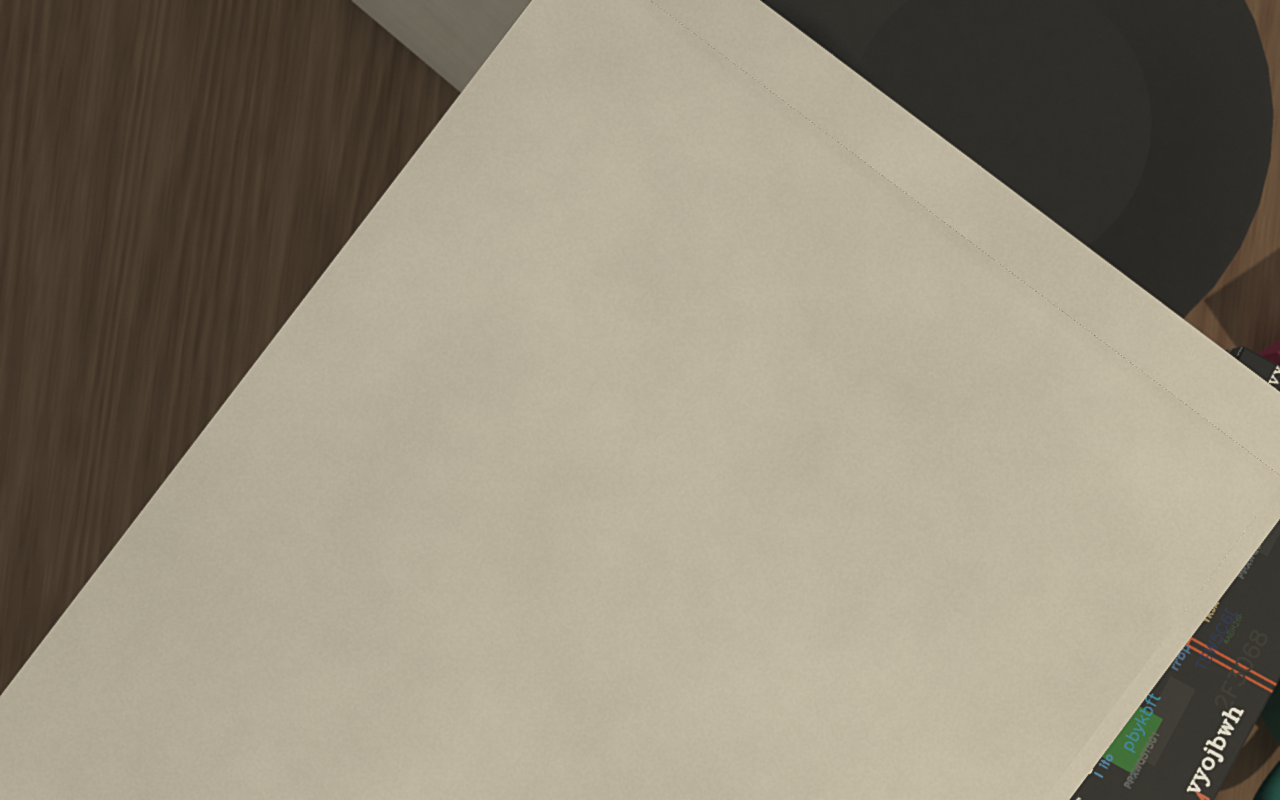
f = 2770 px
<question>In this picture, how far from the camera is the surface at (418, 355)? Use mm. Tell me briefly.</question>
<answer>The surface at (418, 355) sits about 548 mm away.</answer>
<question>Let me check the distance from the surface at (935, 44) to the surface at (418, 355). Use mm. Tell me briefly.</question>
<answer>It comes to 665 mm.</answer>
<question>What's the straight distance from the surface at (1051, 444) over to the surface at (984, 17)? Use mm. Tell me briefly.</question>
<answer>About 654 mm, straight-line.</answer>
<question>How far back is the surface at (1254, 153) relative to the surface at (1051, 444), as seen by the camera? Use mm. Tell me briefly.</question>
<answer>I'd say 611 mm.</answer>
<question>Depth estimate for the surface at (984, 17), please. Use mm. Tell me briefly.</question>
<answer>The camera is 1176 mm from the surface at (984, 17).</answer>
